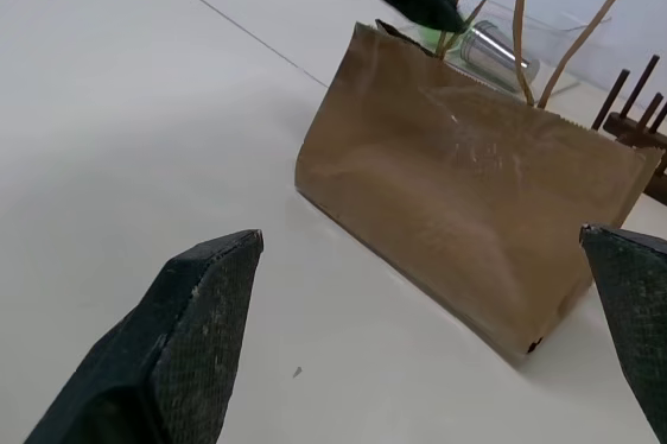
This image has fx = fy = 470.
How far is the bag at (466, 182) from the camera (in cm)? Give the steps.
Real size ≈ 12.5 cm
Edge pixels: (419, 285), (506, 95)
Size in the image = sqrt((506 - 419)^2 + (285 - 95)^2) = 209 px
Depth = focal length * real size / size in the image = 470 * 12.5 / 209 = 28.1 cm
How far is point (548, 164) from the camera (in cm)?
24.3
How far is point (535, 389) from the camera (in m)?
0.256
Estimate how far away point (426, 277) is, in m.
0.288
